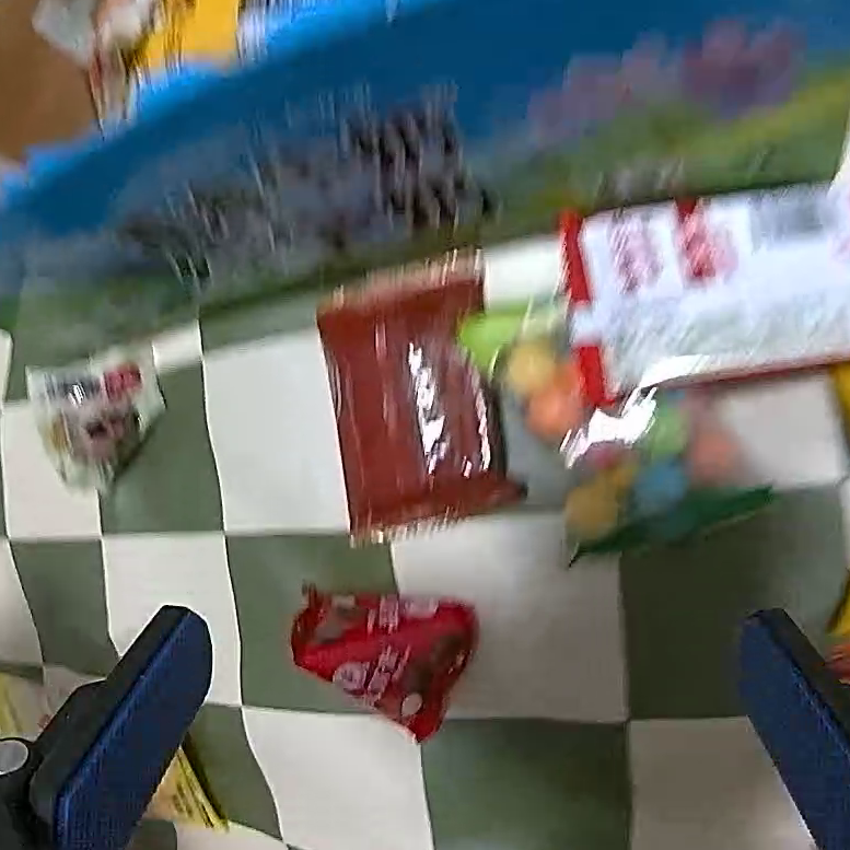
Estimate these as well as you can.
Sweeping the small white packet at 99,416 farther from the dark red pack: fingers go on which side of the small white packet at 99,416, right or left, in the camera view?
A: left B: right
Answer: B
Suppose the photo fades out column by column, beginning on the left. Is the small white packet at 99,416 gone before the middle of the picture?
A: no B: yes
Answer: B
